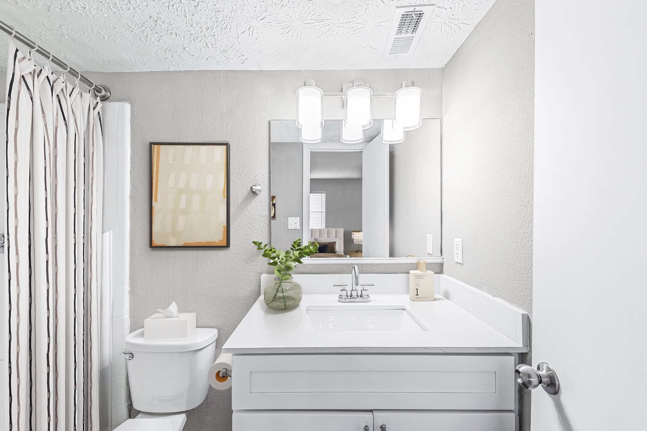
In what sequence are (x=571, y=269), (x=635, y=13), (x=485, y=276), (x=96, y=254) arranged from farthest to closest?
(x=96, y=254) → (x=485, y=276) → (x=571, y=269) → (x=635, y=13)

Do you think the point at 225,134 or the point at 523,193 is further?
the point at 225,134

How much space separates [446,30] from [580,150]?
3.32 feet

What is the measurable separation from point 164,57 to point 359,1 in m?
0.97

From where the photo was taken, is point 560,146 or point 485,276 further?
point 485,276

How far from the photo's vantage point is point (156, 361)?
57.4 inches

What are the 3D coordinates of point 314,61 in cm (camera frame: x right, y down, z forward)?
(-4, -75, 162)

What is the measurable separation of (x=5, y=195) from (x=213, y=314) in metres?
0.96

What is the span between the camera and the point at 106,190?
5.44 ft

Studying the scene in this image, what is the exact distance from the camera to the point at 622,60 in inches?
19.1

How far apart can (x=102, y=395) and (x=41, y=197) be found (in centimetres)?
106

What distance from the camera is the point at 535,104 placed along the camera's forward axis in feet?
2.32

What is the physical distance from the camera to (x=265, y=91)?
1696mm

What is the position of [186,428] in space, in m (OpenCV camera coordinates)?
(-0.69, 1.07, 1.67)

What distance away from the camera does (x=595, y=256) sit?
534 mm

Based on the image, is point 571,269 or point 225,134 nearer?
point 571,269

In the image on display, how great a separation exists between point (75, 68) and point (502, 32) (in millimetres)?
1935

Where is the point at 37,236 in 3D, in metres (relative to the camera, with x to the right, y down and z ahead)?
(-1.02, 0.07, 1.17)

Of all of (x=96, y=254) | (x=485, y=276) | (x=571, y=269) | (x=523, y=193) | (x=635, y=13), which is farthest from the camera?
(x=96, y=254)

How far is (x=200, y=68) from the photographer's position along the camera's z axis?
66.0 inches

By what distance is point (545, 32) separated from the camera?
68 centimetres

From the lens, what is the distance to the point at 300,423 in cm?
101

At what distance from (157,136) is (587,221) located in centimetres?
177
